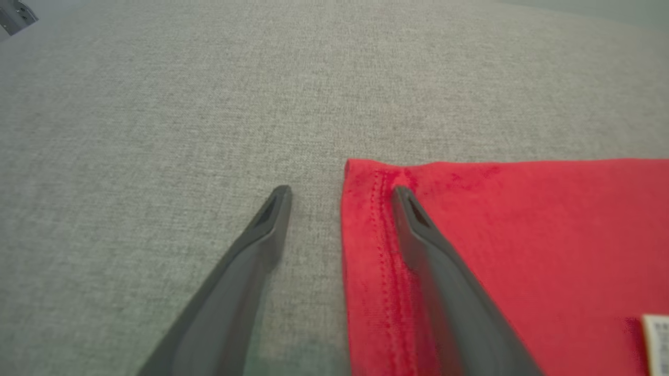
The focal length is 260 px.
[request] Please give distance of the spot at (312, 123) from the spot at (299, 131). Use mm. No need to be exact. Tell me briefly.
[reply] Straight line: 8mm.
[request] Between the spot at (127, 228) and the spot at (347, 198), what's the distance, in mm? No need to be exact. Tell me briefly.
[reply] Best guess: 83mm.
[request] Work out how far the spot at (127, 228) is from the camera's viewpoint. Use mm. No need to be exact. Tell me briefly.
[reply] Somewhere near 92mm.
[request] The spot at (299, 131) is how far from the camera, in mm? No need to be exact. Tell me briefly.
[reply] Approximately 119mm.
